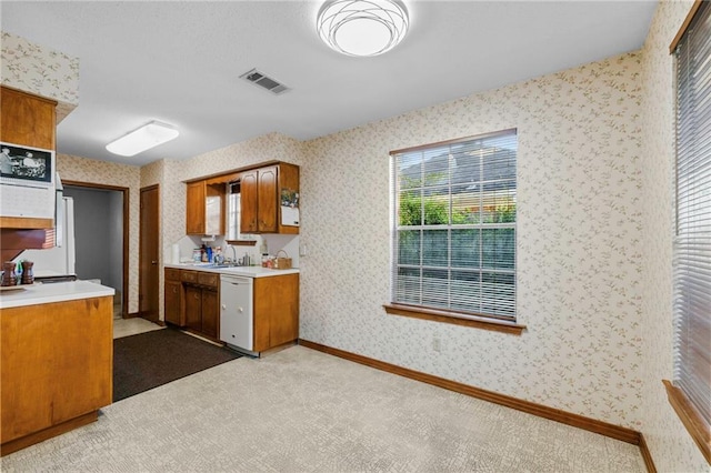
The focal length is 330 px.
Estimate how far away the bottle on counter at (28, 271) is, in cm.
266.8
